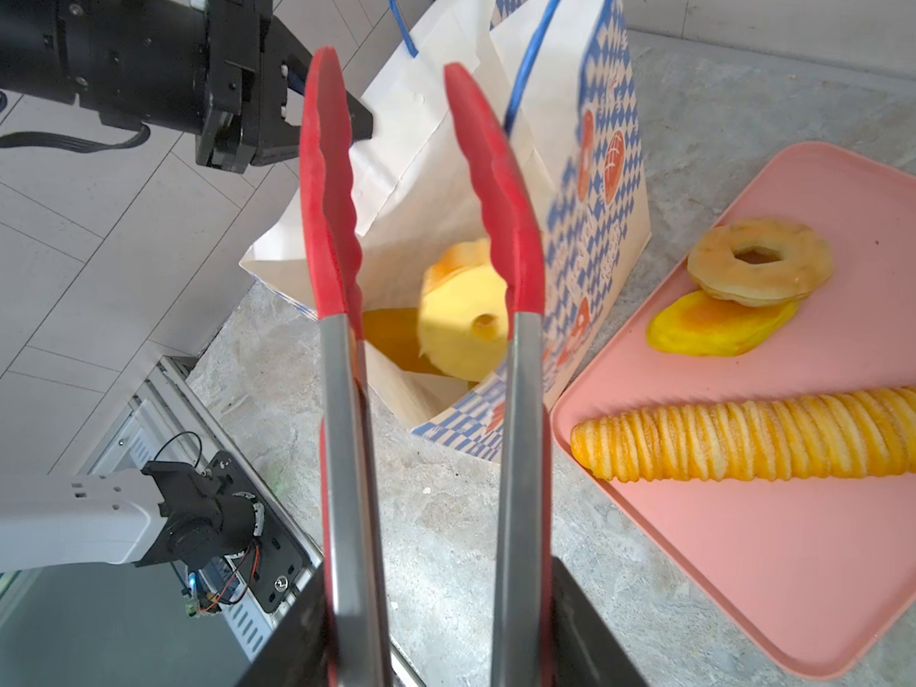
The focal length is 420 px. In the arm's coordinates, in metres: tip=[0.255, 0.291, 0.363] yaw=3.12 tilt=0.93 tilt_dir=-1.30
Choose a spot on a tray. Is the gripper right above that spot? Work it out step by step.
Tray: at (898, 555)
Spot straight below the gripper: (576, 544)
Offset right in the image ≈ 0.230 m
Offset up in the image ≈ -0.002 m
Image right, in the arm's axes = (cos(yaw), sin(yaw)) = (cos(3.12), sin(3.12)) = (-1.000, 0.022)
Image up, in the arm's axes = (-sin(yaw), cos(yaw)) = (-0.022, -1.000)
Move = offset right × image right + offset up × image up = 0.230 × (-1.000, 0.022) + (-0.002) × (-0.022, -1.000) = (-0.230, 0.007) m
New position = tip + move = (0.255, 0.291) + (-0.230, 0.007) = (0.025, 0.298) m
Distance to move = √((-0.230)² + 0.007²) = 0.230 m
Lined up (within 0.02 m)? 0.230 ≥ 0.02, so no
